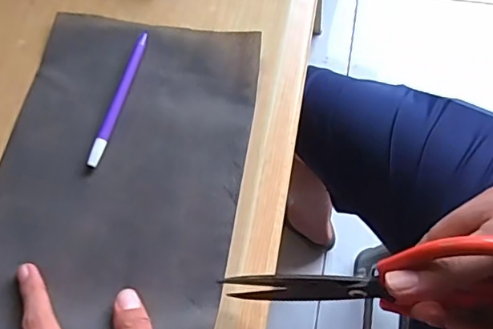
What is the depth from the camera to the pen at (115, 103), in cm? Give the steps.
Edges: (146, 31), (90, 169)
Physical size across the view ≈ 13.1 cm
Apparent size = √((146 - 90)² + (169 - 31)²) = 149 px
Focal length ≈ 500 px
Distance from the camera = focal length × physical size / apparent size = 500 × 13.1 / 149 = 44.0 cm
